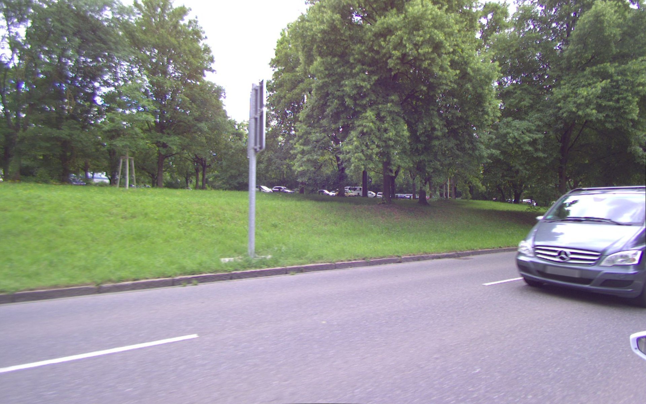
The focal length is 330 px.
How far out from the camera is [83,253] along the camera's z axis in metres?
7.70

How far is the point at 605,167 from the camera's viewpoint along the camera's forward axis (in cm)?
2321

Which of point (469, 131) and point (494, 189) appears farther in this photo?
point (494, 189)

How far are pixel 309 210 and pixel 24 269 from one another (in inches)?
378

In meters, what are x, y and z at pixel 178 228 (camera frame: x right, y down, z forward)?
(-4.53, 0.70, 10.19)

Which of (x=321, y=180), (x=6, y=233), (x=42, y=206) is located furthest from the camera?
(x=321, y=180)

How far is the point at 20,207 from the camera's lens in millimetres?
9599

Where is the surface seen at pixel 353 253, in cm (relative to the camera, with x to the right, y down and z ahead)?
(79, 132, 938)

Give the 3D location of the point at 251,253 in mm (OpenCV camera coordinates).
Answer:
(-1925, 1216, 8657)

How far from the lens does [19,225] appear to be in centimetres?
847

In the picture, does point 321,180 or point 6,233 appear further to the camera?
point 321,180

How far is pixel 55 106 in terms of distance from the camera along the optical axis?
27049 millimetres

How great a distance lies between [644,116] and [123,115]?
29.0 metres

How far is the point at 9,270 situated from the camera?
6185 millimetres

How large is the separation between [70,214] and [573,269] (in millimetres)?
12403

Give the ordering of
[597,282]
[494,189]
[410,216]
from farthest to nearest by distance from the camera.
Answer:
[494,189] → [410,216] → [597,282]

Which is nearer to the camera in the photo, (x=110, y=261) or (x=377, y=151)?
(x=110, y=261)

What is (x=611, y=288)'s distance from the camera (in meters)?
6.06

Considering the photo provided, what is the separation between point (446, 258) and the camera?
10.1 m

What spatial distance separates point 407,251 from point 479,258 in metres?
2.13

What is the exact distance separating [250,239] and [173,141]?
78.5 ft

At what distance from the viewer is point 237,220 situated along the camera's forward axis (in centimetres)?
1204

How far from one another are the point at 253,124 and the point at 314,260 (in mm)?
3904
